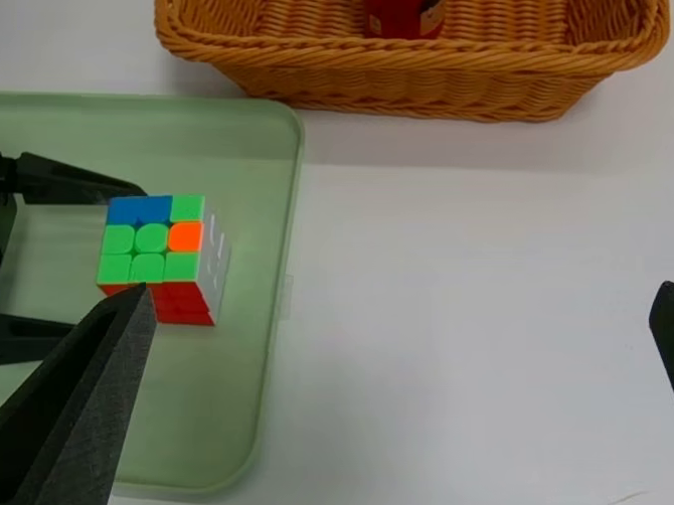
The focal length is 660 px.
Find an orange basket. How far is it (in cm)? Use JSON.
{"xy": [551, 24], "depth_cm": 47.2}
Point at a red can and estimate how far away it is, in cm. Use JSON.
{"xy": [394, 2], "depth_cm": 42.0}
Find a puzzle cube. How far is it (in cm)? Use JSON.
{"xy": [166, 250], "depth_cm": 35.4}
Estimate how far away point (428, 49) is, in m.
0.361
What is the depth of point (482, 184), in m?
0.429
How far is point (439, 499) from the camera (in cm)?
34.9
